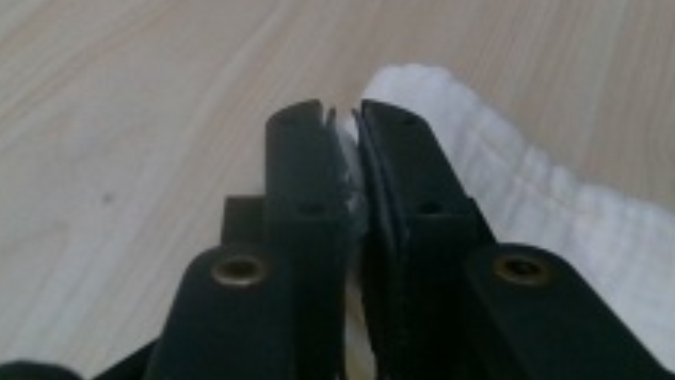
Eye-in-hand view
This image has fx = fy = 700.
[INFO] the towel at 558,218 distance from viewpoint: 22 centimetres.
[INFO] the spot at 203,154 depth value: 21 centimetres.
[INFO] the spot at 30,126-the spot at 334,46 closer to camera: The spot at 30,126.
[INFO] farthest of the spot at 238,346 and the spot at 177,231: The spot at 177,231.
[INFO] distance camera to the spot at 107,177: 20 centimetres.
[INFO] the spot at 4,352 z distance from camera: 17 centimetres.
